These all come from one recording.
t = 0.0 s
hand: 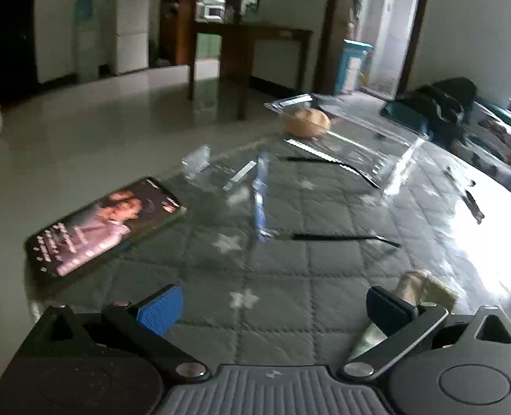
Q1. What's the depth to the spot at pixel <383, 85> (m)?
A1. 3.72

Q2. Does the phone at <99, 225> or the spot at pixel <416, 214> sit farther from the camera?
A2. spot at pixel <416, 214>

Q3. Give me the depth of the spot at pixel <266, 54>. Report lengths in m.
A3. 2.65

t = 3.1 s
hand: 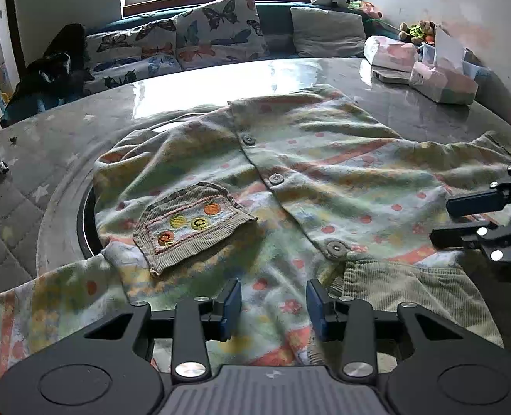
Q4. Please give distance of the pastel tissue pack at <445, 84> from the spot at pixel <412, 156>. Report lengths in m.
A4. 0.27

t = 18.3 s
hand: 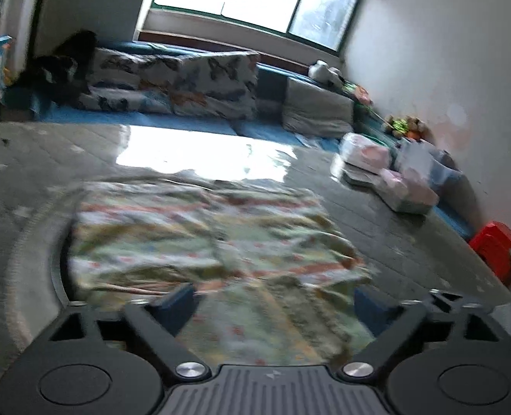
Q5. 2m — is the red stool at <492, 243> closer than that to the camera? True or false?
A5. true

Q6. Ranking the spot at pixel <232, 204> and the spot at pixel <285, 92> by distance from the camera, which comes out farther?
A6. spot at pixel <285, 92>

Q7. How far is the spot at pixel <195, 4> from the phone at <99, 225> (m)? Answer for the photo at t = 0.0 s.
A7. 4.70

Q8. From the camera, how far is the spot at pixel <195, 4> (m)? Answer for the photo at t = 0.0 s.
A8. 3.61

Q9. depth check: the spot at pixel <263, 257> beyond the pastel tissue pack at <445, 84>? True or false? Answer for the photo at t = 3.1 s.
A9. false

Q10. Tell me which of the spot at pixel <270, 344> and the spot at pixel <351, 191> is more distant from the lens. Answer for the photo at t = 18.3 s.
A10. spot at pixel <351, 191>

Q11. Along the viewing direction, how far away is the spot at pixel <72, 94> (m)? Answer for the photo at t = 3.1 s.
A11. 1.34

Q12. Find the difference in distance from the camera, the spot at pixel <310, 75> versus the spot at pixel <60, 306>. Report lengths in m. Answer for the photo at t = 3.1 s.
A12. 0.32

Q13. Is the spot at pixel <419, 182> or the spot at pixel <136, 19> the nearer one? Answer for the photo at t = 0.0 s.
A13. spot at pixel <419, 182>

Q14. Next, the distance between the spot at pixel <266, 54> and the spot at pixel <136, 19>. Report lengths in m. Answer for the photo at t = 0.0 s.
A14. 2.27

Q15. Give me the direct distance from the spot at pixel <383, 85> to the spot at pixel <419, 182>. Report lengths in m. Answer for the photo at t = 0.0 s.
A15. 4.13

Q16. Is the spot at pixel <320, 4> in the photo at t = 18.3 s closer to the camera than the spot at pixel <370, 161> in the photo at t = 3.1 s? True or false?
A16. false

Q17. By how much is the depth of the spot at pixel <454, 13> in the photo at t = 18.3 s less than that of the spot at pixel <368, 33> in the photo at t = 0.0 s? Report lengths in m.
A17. 1.96

